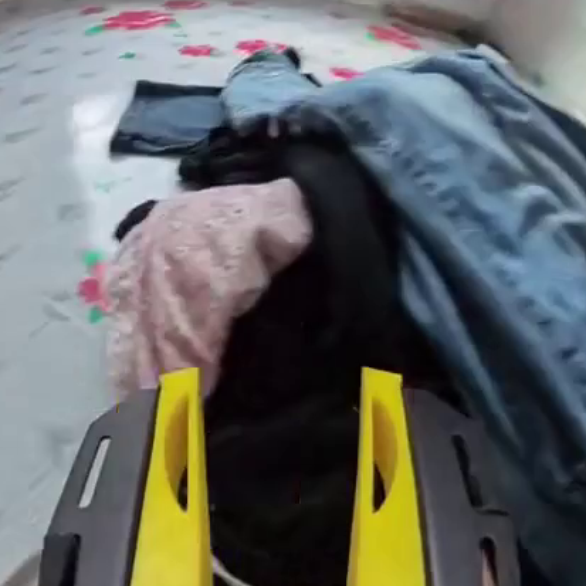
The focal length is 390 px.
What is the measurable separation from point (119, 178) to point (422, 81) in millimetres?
326

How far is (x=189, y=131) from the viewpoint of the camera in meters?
0.498

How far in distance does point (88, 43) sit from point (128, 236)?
703 mm

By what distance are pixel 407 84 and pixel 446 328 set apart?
182mm

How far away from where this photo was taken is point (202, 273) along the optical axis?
230 mm

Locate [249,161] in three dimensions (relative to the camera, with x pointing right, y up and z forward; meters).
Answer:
(-0.036, 0.114, 0.336)

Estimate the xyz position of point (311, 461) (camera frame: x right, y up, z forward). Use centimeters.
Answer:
(1.2, -9.4, 21.0)

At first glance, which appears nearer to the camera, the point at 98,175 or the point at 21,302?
the point at 21,302

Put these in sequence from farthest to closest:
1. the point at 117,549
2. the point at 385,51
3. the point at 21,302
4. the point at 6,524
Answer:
1. the point at 385,51
2. the point at 21,302
3. the point at 6,524
4. the point at 117,549

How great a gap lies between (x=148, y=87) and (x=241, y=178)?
0.340m

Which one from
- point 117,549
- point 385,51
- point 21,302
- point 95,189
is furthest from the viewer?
point 385,51

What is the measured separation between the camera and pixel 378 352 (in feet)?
0.727

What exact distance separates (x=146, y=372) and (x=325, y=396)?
10.6cm

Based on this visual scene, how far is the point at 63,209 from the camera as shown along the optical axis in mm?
382

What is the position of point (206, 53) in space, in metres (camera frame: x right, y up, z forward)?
(-0.154, 0.471, 0.701)

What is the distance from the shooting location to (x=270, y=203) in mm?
252

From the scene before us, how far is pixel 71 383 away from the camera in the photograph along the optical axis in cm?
26.9

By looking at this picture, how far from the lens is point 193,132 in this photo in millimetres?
497

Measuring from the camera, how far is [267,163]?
0.305 metres

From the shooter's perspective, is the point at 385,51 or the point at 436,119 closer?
the point at 436,119

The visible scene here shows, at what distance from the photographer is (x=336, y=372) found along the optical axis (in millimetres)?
223

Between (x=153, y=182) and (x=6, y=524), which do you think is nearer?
(x=6, y=524)

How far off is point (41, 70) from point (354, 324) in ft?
2.504
